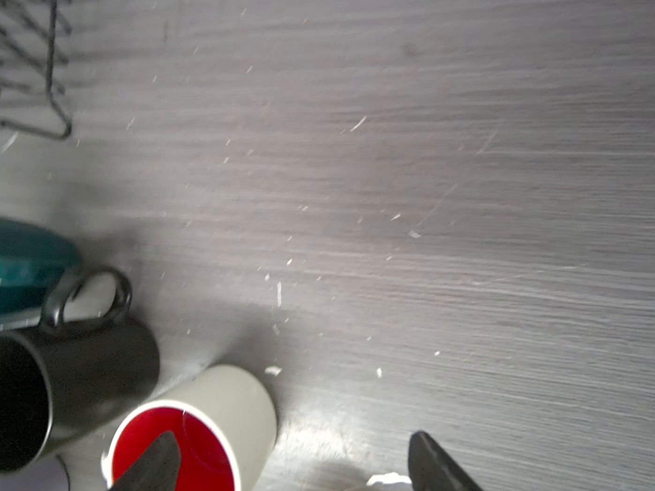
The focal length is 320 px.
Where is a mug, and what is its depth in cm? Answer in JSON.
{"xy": [47, 379], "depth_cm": 18.7}
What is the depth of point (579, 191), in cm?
20.6
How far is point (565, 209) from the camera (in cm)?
20.7
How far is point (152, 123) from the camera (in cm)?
28.3
